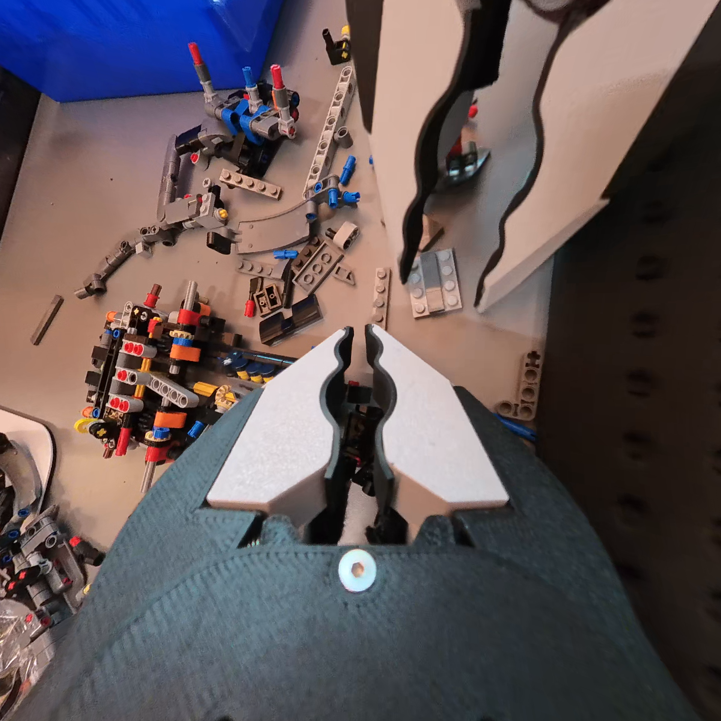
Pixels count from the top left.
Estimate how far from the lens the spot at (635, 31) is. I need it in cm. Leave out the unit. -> 6.3
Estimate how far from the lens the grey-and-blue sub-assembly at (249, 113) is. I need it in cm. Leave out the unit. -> 19.5
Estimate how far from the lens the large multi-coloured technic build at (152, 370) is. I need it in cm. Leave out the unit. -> 18.8
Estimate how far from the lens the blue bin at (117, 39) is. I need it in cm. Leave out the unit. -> 20.6
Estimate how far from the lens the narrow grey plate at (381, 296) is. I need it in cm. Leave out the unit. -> 16.4
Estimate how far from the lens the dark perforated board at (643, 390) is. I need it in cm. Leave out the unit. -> 10.6
